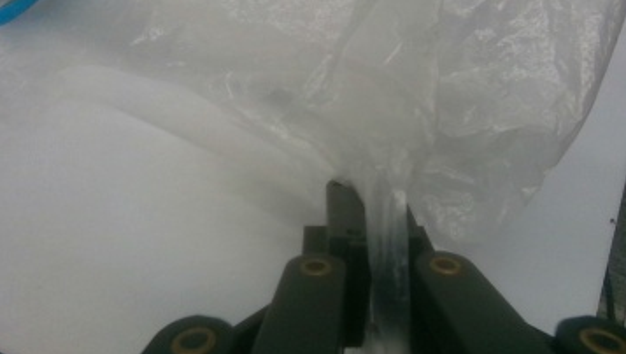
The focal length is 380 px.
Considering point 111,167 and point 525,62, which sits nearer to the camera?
point 525,62

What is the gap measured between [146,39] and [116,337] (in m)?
0.12

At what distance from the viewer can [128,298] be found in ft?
0.46

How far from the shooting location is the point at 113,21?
0.17m

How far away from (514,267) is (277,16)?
0.460 feet

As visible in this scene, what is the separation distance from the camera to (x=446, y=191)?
0.12 m

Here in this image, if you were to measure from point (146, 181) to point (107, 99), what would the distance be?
0.04m

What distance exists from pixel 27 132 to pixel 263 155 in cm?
9.8

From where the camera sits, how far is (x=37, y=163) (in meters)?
0.15

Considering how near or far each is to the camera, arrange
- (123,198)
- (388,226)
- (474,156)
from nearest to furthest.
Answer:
(388,226), (474,156), (123,198)

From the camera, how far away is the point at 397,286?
0.246 feet

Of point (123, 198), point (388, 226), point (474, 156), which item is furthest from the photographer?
point (123, 198)

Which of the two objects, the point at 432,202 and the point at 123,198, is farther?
the point at 123,198

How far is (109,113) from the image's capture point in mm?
157

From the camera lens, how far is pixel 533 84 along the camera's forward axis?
122 millimetres

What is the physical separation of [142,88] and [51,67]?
0.04 metres

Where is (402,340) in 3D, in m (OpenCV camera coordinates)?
(0.017, 0.032, 0.073)

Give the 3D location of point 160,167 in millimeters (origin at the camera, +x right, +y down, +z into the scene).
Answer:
(-60, -4, 152)

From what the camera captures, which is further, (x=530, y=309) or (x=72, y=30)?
(x=72, y=30)

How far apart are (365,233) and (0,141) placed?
15.8cm

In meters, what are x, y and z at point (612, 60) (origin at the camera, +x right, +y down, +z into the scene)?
(0.131, -0.051, 0.161)

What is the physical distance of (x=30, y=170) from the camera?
0.15 m

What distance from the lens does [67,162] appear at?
0.15 meters
